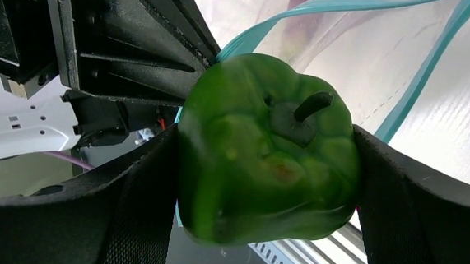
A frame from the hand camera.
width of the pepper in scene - 7.4 cm
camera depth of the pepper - 11.5 cm
